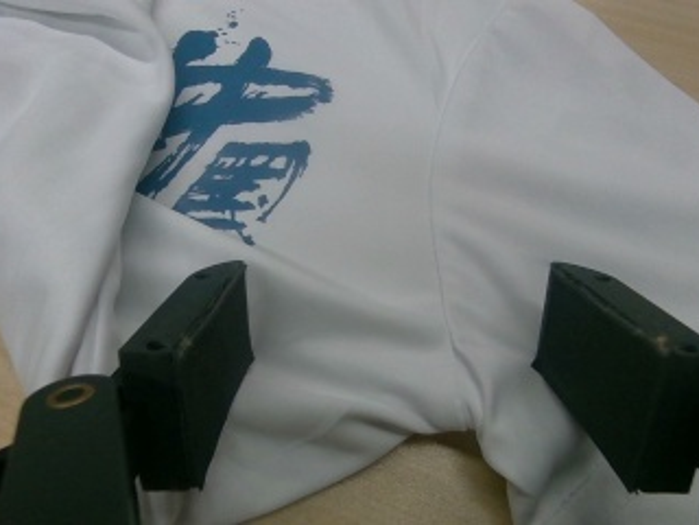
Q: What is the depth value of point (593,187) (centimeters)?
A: It's about 12.7 centimeters away.
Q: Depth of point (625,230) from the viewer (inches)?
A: It's roughly 4.6 inches from the lens.
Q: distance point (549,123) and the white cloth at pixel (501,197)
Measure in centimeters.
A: That's roughly 4.4 centimeters.
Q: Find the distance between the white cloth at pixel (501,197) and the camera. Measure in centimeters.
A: Depth: 11.2 centimeters.
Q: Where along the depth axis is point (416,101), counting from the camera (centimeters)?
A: 14.2 centimeters, roughly.
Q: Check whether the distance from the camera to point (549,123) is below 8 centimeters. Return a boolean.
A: False
